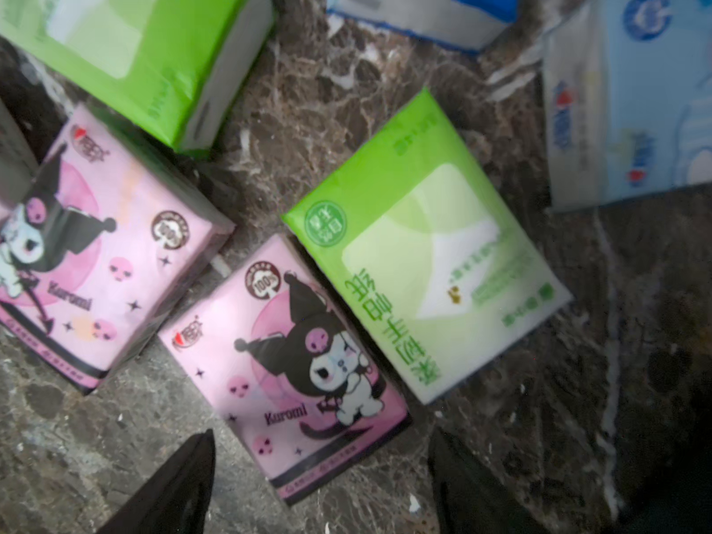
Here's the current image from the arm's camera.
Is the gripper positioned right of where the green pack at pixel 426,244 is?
No.

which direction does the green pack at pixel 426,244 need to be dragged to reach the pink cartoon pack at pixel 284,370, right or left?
left

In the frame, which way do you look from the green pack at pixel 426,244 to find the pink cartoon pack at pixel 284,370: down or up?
down

